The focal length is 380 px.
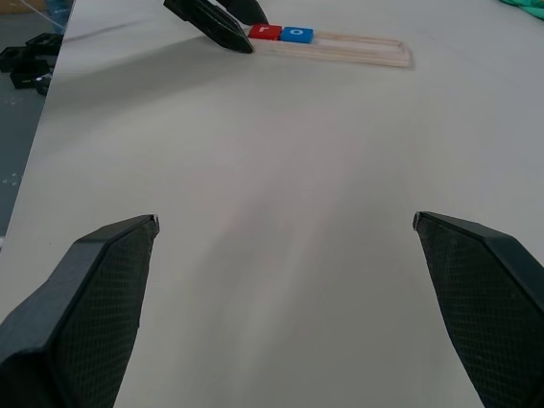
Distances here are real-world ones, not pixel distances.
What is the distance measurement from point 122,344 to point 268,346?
8.3 cm

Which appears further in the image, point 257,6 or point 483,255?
point 257,6

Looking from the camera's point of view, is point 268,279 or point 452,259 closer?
point 452,259

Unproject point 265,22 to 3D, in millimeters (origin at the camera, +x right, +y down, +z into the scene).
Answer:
(-7, -192, 395)

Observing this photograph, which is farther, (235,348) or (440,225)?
(235,348)

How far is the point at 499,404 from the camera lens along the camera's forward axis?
6.8 cm

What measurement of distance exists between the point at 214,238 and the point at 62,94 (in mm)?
208

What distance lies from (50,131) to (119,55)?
127 mm

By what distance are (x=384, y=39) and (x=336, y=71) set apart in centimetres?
9.2

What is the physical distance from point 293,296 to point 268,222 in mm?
46

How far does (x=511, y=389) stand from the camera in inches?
2.54

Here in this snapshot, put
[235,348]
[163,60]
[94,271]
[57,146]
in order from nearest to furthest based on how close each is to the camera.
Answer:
1. [94,271]
2. [235,348]
3. [57,146]
4. [163,60]

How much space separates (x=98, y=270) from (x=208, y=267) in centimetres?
11.0

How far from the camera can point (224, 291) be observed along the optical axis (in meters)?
0.17

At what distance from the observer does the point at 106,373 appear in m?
0.07

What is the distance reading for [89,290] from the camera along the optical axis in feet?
0.21

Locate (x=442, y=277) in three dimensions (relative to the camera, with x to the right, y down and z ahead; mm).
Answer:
(40, 17, 89)

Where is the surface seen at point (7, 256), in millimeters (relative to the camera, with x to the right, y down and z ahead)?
(-129, 26, 182)

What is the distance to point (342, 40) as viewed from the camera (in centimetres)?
38.7

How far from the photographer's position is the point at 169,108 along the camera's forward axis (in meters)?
0.28

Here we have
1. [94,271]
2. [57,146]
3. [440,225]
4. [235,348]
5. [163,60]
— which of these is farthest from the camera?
[163,60]

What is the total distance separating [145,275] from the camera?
3.80 inches

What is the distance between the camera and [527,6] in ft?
1.57
